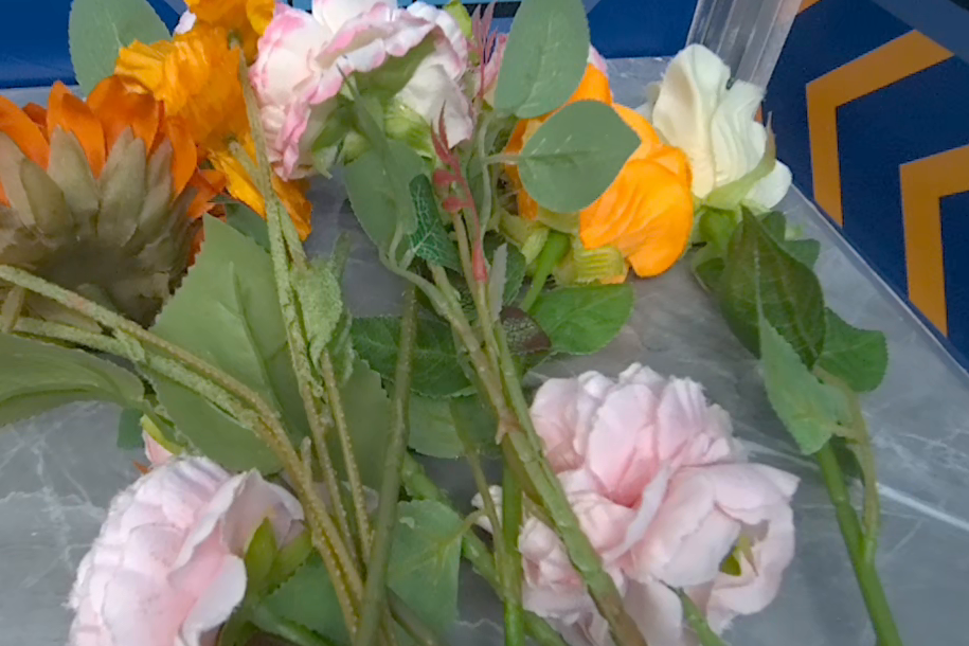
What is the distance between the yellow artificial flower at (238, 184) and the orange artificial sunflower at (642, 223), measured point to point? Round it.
Approximately 0.14 m.
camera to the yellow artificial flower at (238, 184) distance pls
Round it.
Roughly 0.23 m from the viewpoint.
